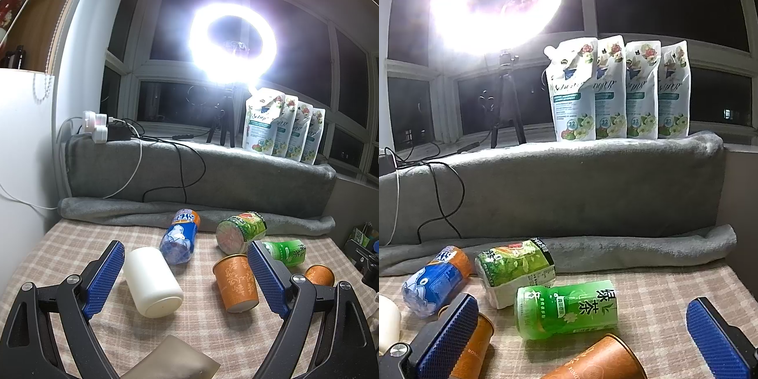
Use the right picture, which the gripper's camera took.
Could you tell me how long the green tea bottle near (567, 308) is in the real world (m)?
0.114 meters
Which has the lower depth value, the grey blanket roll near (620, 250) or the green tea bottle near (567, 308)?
The green tea bottle
